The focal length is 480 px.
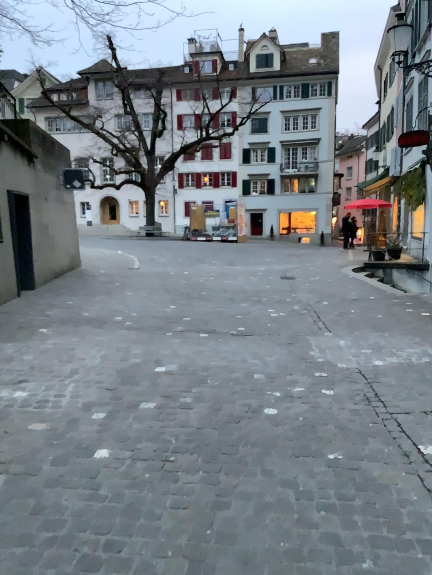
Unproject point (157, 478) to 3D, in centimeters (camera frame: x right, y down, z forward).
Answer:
(-30, 101, 246)

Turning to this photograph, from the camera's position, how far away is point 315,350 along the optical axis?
4.99m

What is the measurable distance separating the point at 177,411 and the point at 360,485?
1.36 metres

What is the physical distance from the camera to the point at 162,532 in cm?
204

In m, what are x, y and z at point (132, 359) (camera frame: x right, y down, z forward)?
(-0.78, 0.74, 4.56)

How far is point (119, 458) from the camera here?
2.66 meters

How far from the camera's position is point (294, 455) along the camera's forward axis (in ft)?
8.96

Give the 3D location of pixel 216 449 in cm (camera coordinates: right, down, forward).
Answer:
(1, 98, 280)

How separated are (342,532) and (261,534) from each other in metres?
0.35

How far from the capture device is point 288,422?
3207 millimetres

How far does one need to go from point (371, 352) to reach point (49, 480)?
11.5ft

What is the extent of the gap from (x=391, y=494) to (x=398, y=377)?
1.97m

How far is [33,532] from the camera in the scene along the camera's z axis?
2.02m

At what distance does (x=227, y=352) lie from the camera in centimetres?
485

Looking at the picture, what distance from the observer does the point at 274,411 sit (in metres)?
3.40

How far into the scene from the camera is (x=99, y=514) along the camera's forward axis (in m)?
2.15

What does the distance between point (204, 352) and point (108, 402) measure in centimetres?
152
